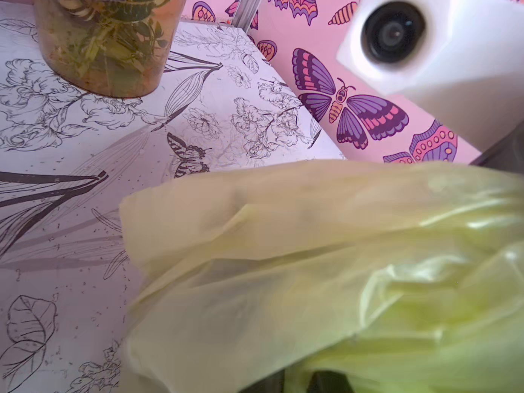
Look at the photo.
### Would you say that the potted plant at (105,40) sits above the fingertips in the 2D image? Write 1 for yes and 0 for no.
1

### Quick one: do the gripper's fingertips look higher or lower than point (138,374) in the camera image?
higher

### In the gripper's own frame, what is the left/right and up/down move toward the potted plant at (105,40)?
left 224 millimetres, up 89 millimetres

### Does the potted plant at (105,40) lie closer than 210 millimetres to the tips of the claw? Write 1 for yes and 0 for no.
0

